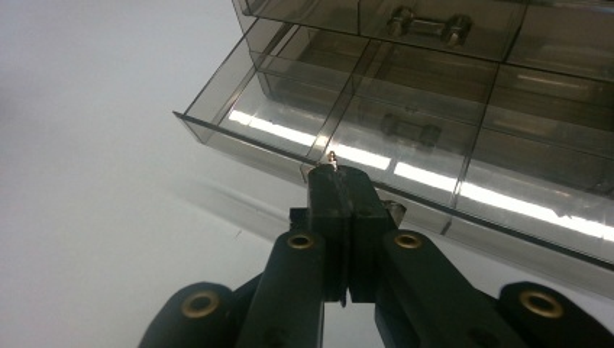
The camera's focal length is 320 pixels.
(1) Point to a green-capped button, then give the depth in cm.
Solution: Green-capped button not visible.
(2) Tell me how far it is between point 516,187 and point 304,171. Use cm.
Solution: 12.8 centimetres.
